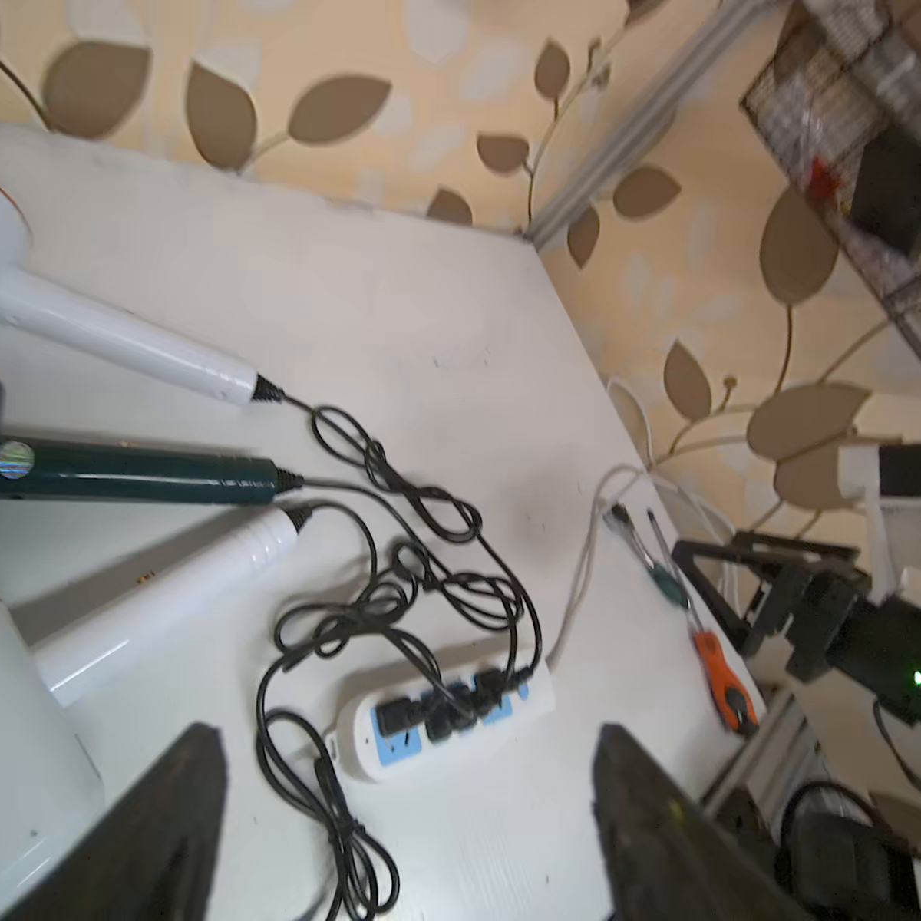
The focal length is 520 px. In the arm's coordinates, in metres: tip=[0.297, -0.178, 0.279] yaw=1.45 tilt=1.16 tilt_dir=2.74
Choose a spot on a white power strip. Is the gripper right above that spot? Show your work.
White power strip: pixel (376, 756)
Going straight down, the gripper lands at: (145, 810)
Error right in the image: about 0.128 m
Error up in the image: about 0.030 m
Image right, in the arm's axes = (cos(yaw), sin(yaw)) = (cos(1.45), sin(1.45)) = (0.121, 0.993)
Image up, in the arm's axes = (-sin(yaw), cos(yaw)) = (-0.993, 0.121)
Move = error right * image right + error up * image up = 0.128 * (0.121, 0.993) + 0.030 * (-0.993, 0.121) = (-0.014, 0.131) m
New position = tip + move = (0.297, -0.178) + (-0.014, 0.131) = (0.283, -0.047) m
Length of the move = sqrt((-0.014)^2 + 0.131^2) = 0.132 m
Lined up (within 0.02 m)? 0.132 >= 0.02, so no
